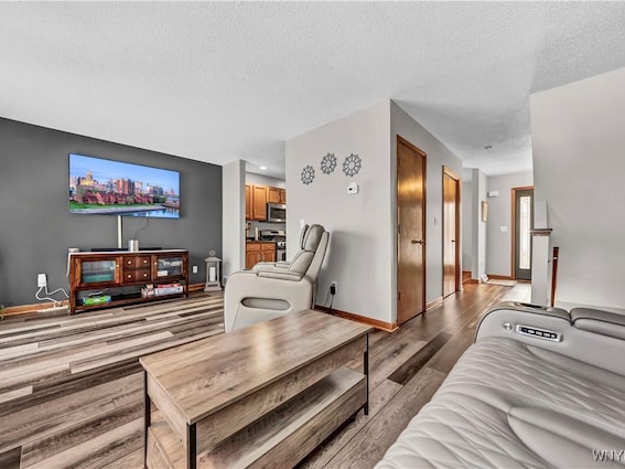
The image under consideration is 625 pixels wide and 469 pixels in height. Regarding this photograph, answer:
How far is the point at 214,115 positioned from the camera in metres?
2.99

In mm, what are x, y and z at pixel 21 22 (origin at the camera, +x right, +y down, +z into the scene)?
(-1882, -1368, 1636)

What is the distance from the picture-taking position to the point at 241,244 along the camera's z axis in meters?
4.67

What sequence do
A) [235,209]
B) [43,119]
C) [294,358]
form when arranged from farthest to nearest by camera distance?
[235,209] → [43,119] → [294,358]

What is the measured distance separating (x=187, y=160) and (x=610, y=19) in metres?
5.02

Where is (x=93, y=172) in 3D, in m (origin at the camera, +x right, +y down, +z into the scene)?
(-3.08, -0.87, 3.58)

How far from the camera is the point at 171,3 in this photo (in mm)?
1540

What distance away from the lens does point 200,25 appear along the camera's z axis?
1.70 m

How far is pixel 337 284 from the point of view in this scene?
3.13 meters

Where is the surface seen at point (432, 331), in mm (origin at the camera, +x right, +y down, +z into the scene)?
(1202, 973, 2659)

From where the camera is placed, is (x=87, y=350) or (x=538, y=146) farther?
(x=538, y=146)

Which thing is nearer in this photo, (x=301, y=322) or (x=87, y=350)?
(x=301, y=322)

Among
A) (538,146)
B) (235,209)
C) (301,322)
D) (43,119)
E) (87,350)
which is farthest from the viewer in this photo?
(235,209)

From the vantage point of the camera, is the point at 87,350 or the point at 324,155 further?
the point at 324,155

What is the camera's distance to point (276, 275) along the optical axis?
2.33m

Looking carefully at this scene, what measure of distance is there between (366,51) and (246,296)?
7.22 feet

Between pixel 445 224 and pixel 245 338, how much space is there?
382cm

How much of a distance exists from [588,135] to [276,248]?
4761 mm

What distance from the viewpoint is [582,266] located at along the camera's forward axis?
238 cm

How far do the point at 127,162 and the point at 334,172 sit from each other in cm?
319

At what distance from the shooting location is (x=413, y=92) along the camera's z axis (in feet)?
8.31

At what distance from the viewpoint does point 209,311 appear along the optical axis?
3.29 metres

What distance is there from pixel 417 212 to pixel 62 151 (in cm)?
469
